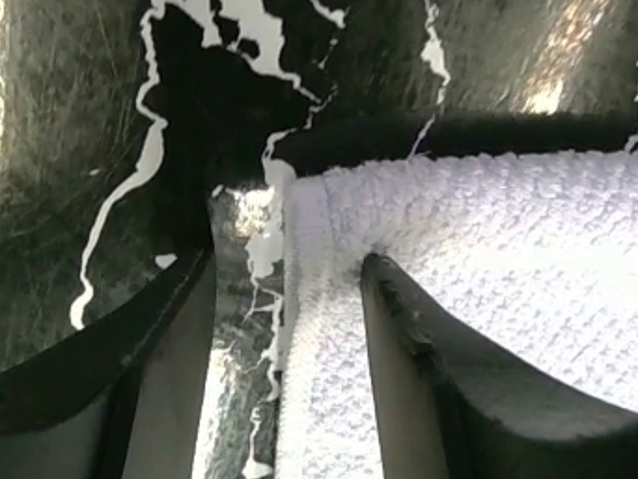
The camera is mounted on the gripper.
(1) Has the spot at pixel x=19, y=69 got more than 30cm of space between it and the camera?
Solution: no
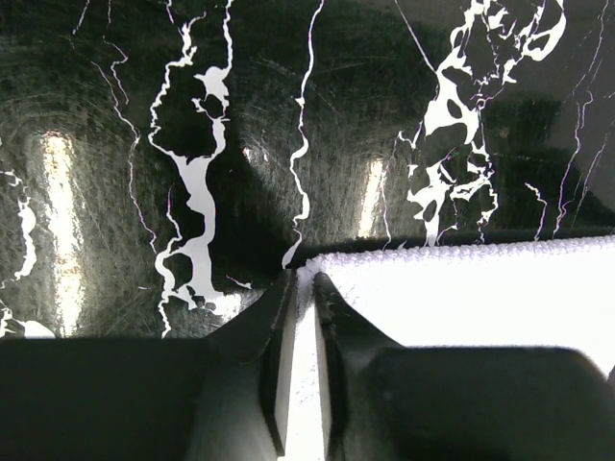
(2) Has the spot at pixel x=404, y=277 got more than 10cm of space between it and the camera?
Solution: yes
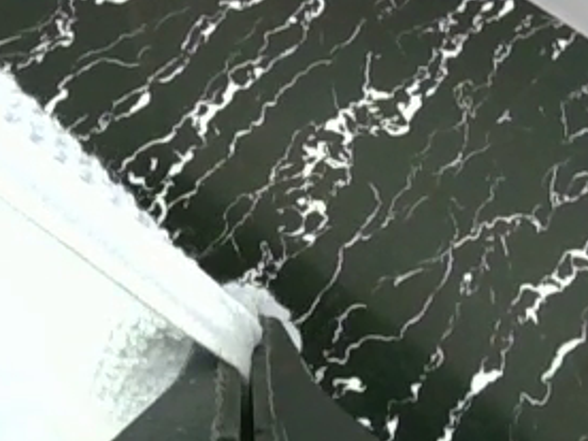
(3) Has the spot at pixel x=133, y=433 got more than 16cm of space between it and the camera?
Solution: no
